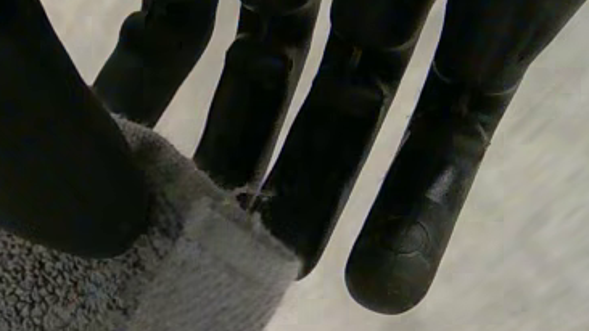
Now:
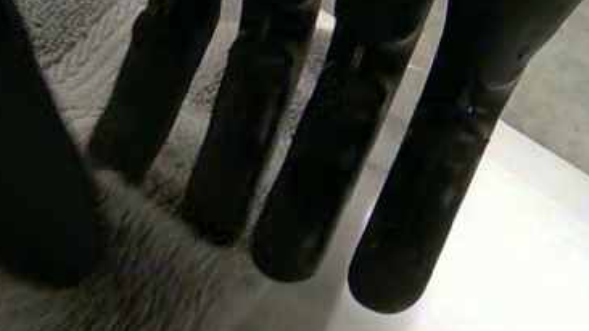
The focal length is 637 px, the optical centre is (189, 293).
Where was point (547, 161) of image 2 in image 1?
out of view
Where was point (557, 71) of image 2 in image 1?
out of view
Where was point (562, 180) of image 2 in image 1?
out of view
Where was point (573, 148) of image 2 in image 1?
out of view
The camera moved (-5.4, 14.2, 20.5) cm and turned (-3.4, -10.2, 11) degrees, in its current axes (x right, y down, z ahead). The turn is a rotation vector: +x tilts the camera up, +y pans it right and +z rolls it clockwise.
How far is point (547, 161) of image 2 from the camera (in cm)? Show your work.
Same point in image 1: out of view, so can't triangulate
Estimated depth ~ 46.8 cm
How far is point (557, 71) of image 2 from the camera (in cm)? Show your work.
Same point in image 1: out of view, so can't triangulate
Estimated depth ~ 47.9 cm
